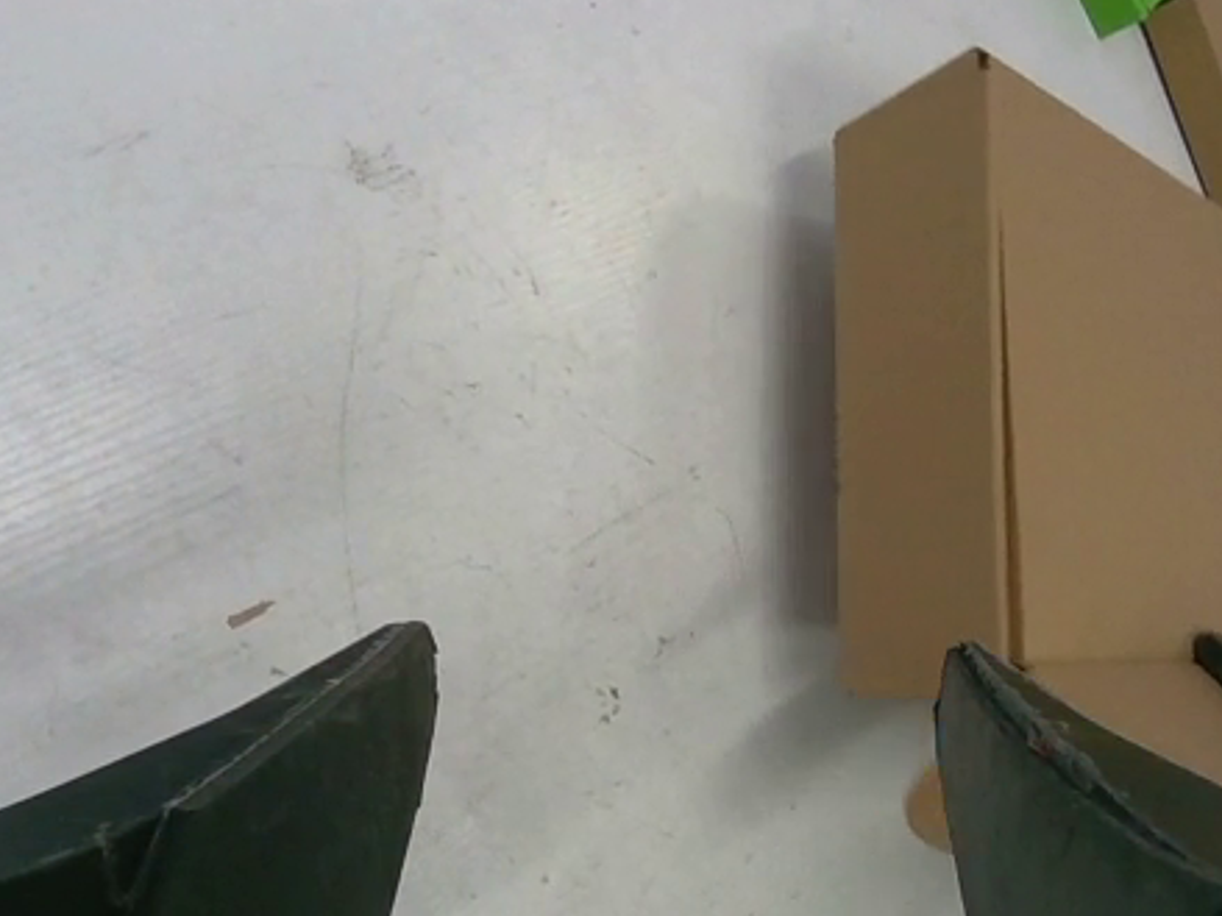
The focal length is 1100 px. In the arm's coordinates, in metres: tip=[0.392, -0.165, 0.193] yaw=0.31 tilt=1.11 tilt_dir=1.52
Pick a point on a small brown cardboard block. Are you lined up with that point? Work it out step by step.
Small brown cardboard block: pixel (1086, 444)
Spot straight below the gripper: (325, 650)
Error right in the picture ≈ 0.188 m
Error up in the picture ≈ 0.064 m
Picture right, in the arm's axes = (cos(yaw), sin(yaw)) = (cos(0.31), sin(0.31)) = (0.952, 0.305)
Picture up, in the arm's axes = (-sin(yaw), cos(yaw)) = (-0.305, 0.952)
Move = error right × picture right + error up × picture up = 0.188 × (0.952, 0.305) + 0.064 × (-0.305, 0.952) = (0.159, 0.118) m
Target = tip + move = (0.392, -0.165) + (0.159, 0.118) = (0.551, -0.047) m
Length of the move = √(0.159² + 0.118²) = 0.198 m
Lined up (within 0.02 m)? 0.198 ≥ 0.02, so no
